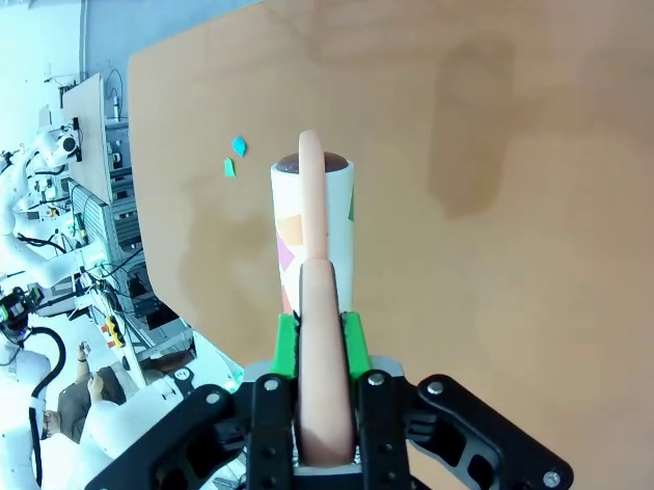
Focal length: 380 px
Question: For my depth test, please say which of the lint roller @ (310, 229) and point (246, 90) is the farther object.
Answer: Point (246, 90)

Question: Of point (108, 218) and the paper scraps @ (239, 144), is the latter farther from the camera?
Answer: No

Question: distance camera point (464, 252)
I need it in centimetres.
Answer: 31.3 cm

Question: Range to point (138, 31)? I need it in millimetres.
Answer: 2667 mm

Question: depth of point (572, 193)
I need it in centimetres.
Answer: 23.6 cm

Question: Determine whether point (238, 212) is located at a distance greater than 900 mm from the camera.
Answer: No

